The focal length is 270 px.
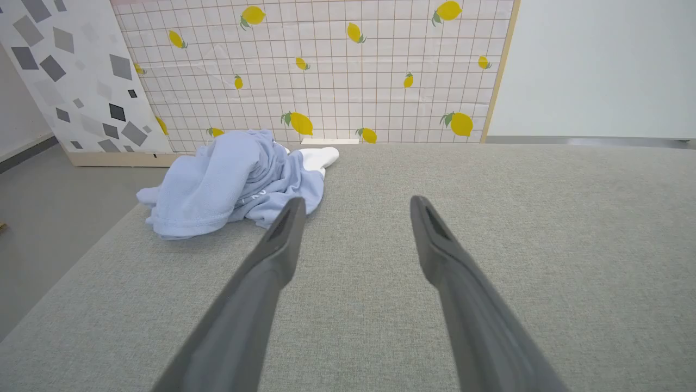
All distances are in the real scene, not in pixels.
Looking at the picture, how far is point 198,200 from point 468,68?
88.6cm

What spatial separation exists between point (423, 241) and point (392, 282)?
0.172 meters

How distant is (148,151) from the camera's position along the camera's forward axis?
111.0cm

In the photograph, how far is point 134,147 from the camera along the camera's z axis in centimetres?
110.2

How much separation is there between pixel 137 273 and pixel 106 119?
3.718 ft

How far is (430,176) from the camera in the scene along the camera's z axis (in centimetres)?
37.8

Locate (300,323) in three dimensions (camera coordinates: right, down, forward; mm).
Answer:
(-38, 114, 218)

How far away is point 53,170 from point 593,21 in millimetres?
2367

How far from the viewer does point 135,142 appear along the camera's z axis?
1.089 metres

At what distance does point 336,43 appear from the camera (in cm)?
83.2

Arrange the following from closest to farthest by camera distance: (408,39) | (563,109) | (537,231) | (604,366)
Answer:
1. (604,366)
2. (537,231)
3. (408,39)
4. (563,109)

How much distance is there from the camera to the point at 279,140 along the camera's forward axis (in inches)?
40.91

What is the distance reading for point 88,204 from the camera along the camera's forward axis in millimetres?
984

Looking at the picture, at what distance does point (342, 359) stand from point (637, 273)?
0.940ft

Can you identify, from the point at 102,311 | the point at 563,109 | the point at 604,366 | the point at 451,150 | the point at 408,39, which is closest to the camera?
the point at 604,366

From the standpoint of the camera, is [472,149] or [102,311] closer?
[102,311]

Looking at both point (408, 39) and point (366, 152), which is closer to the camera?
point (366, 152)

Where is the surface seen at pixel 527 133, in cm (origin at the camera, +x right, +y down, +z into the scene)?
(78.5, -23.0, 113.1)

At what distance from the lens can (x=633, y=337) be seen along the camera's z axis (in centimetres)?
19.3

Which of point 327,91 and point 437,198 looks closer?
point 437,198

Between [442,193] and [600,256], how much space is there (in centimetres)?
16.9

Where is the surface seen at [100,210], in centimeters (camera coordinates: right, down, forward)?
(-91.3, 9.3, 95.0)

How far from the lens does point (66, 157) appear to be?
131.4 cm
